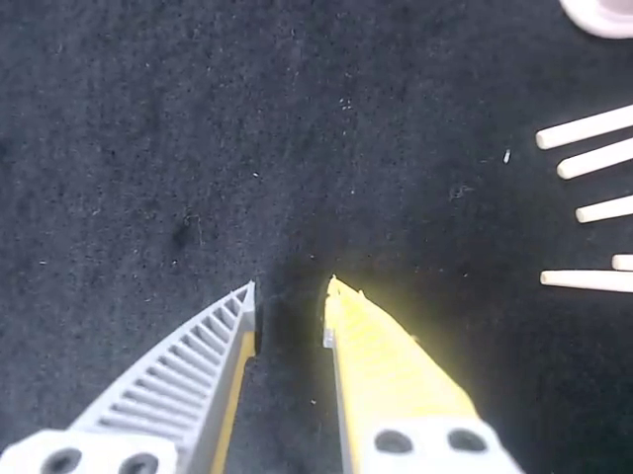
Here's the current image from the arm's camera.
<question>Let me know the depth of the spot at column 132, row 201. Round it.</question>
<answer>Around 0.14 meters.</answer>
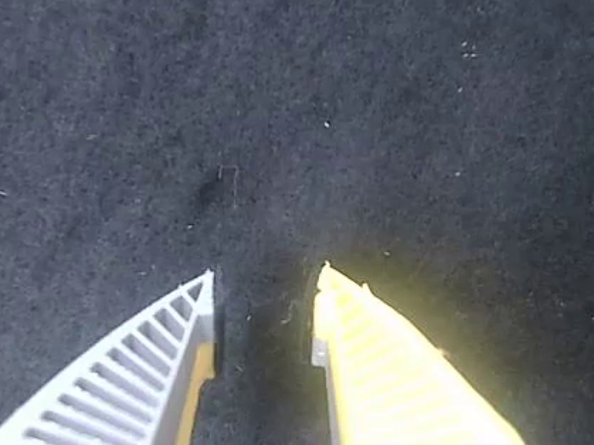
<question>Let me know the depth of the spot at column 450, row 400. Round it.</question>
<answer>Around 0.09 meters.</answer>
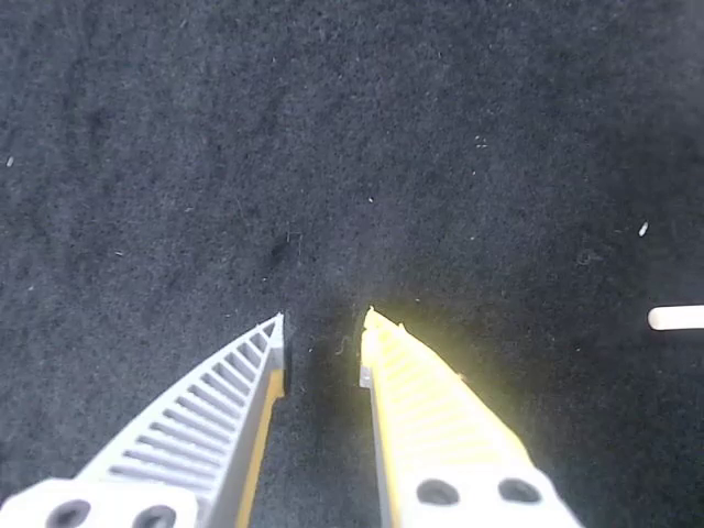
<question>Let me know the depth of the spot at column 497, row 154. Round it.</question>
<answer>Around 0.14 meters.</answer>
